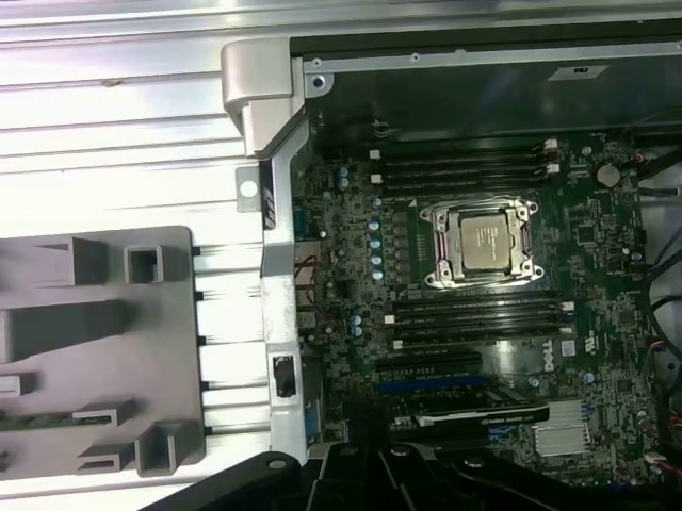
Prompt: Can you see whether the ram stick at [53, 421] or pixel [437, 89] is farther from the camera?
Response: ram stick at [53, 421]

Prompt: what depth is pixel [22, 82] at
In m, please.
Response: 0.378

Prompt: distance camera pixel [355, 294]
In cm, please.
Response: 35.7

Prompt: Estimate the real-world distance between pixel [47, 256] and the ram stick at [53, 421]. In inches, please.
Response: 5.5

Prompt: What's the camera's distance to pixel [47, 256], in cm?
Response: 36.4

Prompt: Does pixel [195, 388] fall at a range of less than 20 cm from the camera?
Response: No.

